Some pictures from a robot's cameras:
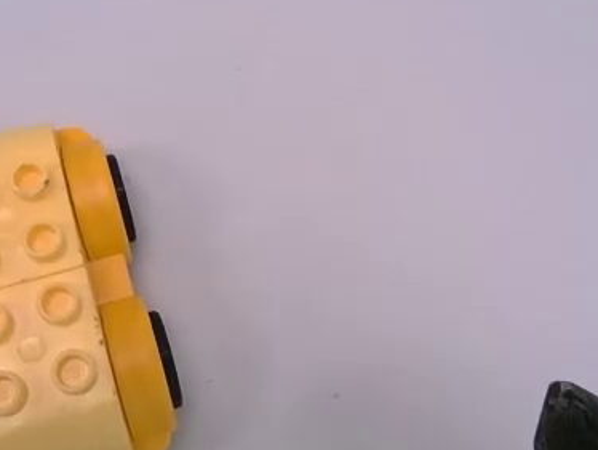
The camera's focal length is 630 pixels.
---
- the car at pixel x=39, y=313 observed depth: 14 centimetres.
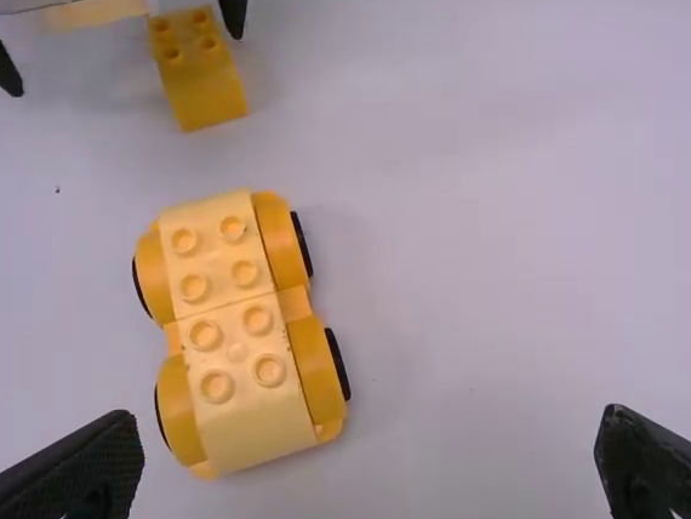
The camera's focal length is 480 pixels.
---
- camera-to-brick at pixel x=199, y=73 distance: 21 centimetres.
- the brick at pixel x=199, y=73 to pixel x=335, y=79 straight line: 6 centimetres.
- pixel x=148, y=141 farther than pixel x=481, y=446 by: 5 centimetres.
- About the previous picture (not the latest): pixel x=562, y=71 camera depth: 24 centimetres.
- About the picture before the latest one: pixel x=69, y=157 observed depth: 16 centimetres.
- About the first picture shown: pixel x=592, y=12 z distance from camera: 26 centimetres.
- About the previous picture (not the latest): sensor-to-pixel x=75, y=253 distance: 15 centimetres.
